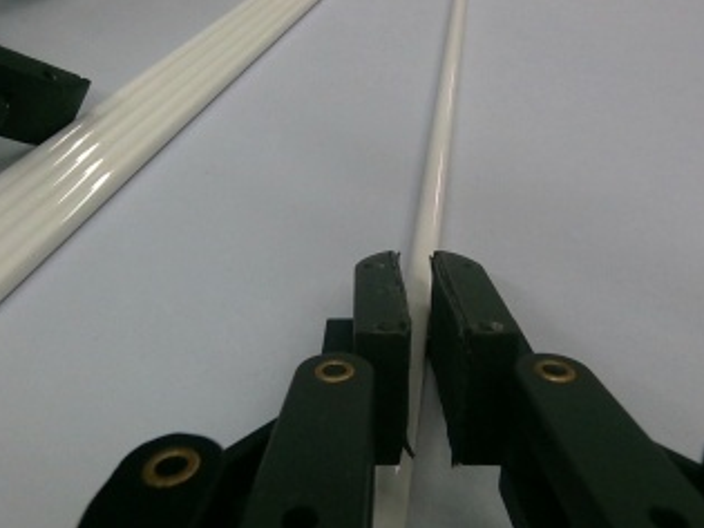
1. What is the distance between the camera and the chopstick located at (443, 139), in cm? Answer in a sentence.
In this image, the depth of the chopstick located at (443, 139) is roughly 14.1 centimetres.
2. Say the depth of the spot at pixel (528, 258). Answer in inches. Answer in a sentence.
The estimated depth of the spot at pixel (528, 258) from the camera is 4.7 inches.
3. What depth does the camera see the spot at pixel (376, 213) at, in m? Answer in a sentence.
The estimated depth of the spot at pixel (376, 213) from the camera is 0.129 metres.
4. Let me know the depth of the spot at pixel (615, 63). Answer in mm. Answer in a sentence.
The spot at pixel (615, 63) lies at roughly 155 millimetres from the camera.
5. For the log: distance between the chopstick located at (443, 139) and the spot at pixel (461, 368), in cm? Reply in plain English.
Straight-line distance, the chopstick located at (443, 139) to the spot at pixel (461, 368): 8.6 centimetres.
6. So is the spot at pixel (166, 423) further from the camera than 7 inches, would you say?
No.
